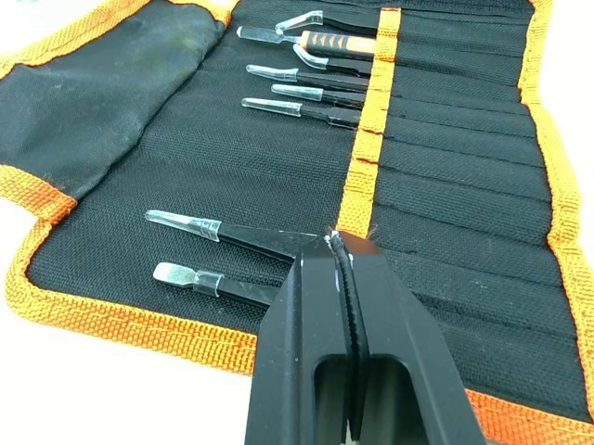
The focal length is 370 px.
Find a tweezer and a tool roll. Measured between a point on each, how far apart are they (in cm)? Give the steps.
Tweezer: pixel (329, 81), depth ~ 16.5 cm
Tool roll: pixel (124, 120), depth ~ 14.1 cm
Difference in the image plane ~ 8.5 cm
Depth difference = 16.5 - 14.1 = 2.4 cm
Distance = sqrt(difference in the image plane**2 + depth difference**2) = sqrt(8.5**2 + 2.4**2) = 8.8 cm
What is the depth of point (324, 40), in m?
0.181
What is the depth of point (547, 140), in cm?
13.8
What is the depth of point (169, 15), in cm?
19.1
